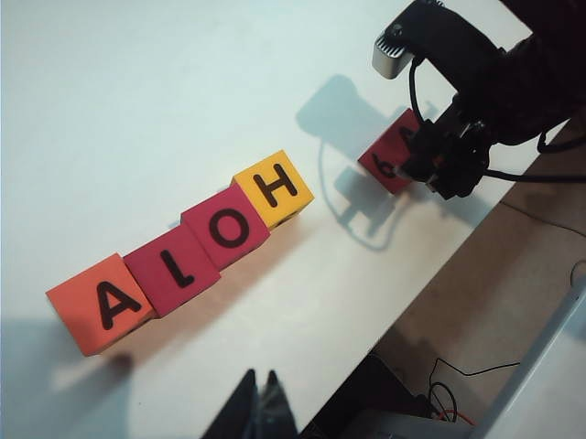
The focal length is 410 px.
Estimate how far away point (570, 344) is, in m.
0.49
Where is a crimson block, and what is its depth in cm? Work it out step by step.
Location: (171, 267)
Edge pixels: (141, 288), (202, 249)
Size in the image = √((202 - 141)² + (288 - 249)²) = 72 px
Physical size ≈ 4.9 cm
Depth = focal length × physical size / size in the image = 410 × 4.9 / 72 = 27.9 cm
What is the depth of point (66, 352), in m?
0.31
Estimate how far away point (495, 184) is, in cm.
46.8
